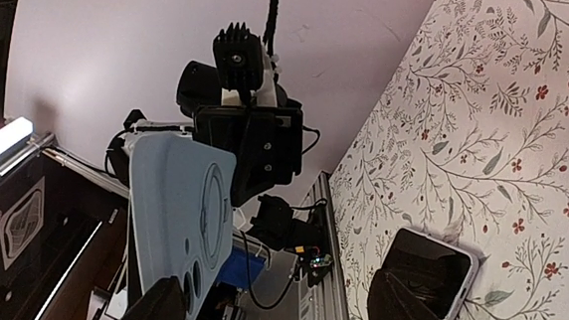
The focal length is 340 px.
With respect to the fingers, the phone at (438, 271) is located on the right.
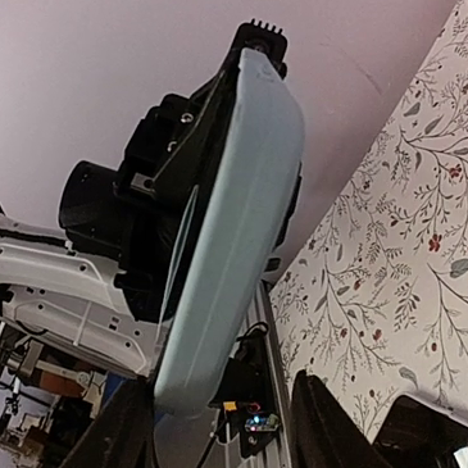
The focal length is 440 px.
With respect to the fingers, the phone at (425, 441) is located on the right.
